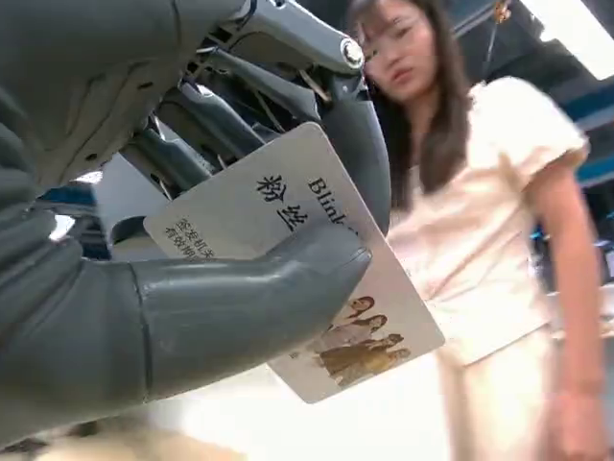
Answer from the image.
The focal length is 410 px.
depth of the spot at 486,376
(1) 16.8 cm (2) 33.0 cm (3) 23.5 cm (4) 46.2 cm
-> (4)
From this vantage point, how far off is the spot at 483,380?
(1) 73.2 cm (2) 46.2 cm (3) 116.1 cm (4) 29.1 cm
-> (2)
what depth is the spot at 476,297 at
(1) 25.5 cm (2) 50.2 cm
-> (2)
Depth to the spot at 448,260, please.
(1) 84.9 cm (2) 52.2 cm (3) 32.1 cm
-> (2)
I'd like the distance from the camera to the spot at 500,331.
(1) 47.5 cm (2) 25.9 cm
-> (1)
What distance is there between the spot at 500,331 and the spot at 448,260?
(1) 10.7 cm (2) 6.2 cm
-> (1)
